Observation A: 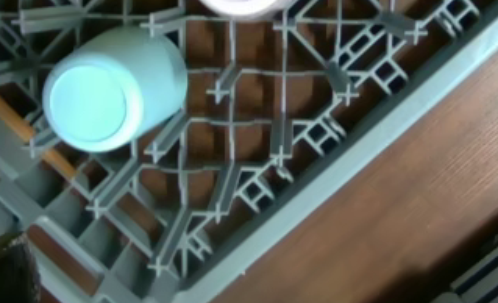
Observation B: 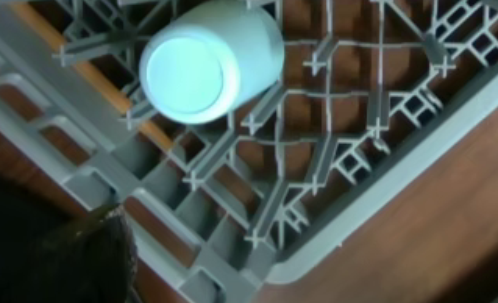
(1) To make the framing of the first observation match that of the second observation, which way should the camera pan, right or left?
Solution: left
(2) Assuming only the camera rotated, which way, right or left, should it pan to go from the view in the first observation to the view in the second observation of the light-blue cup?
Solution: left
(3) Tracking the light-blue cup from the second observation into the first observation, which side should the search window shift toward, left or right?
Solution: left
